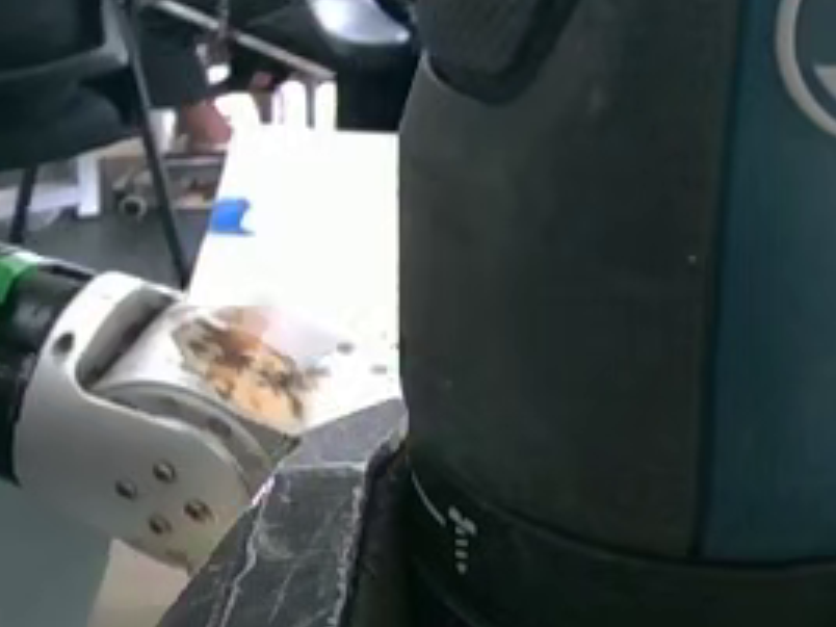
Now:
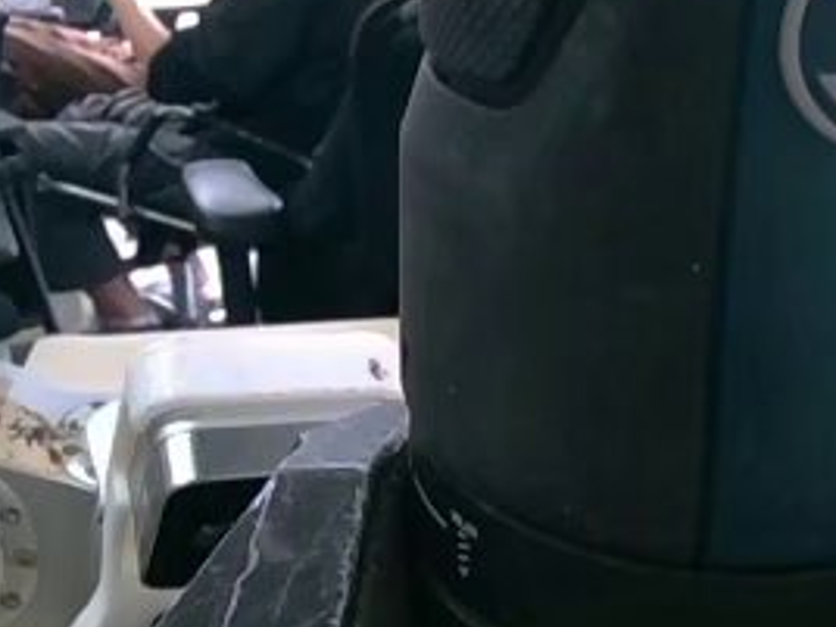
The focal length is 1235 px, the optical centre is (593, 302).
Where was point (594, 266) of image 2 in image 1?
on the gripper
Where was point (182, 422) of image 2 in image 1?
hidden
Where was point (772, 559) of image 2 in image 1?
on the gripper
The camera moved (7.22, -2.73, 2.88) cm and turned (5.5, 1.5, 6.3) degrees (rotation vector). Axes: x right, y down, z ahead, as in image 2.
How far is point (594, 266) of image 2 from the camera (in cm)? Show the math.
Same point in image 1: it moves with the camera, so can't triangulate
Estimated depth ≈ 6.3 cm
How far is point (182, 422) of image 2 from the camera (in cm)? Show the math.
Same point in image 1: hidden, so can't triangulate
Estimated depth ≈ 21.7 cm
